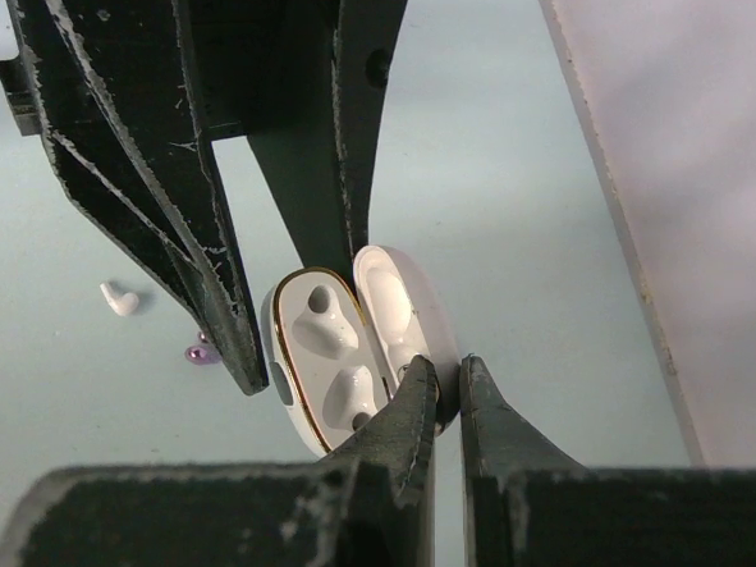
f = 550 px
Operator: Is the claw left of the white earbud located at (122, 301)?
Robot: No.
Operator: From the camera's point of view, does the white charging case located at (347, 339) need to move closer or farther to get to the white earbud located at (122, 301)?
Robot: Farther.
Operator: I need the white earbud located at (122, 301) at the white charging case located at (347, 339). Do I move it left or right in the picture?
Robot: Right.
